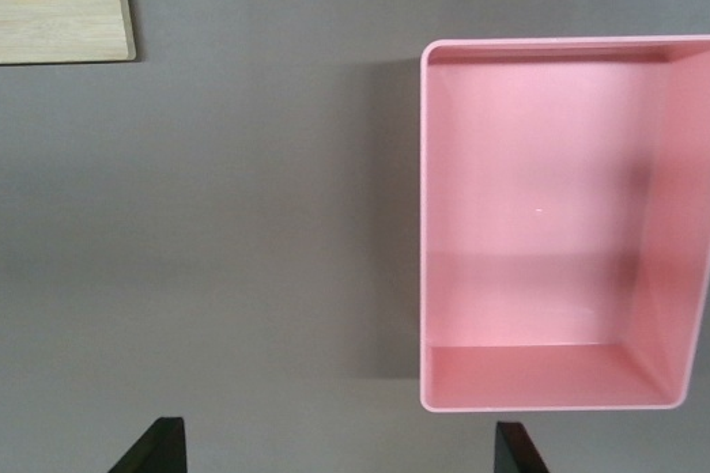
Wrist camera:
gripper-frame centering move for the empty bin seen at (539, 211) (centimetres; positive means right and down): (17.1, -4.6)
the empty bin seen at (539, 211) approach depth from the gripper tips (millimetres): 361
